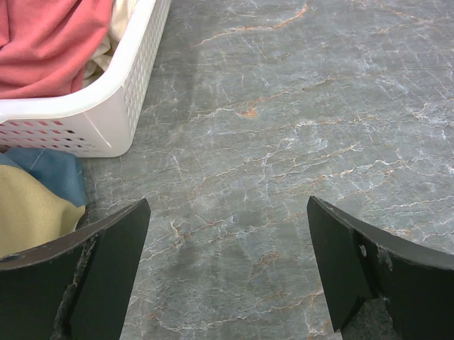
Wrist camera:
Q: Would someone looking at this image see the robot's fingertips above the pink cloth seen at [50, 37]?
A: No
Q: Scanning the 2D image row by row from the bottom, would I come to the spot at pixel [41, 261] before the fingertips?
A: Yes
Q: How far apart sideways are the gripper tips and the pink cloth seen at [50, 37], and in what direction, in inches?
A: Left: 5.4in
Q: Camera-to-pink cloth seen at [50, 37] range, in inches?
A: Approx. 8.4in
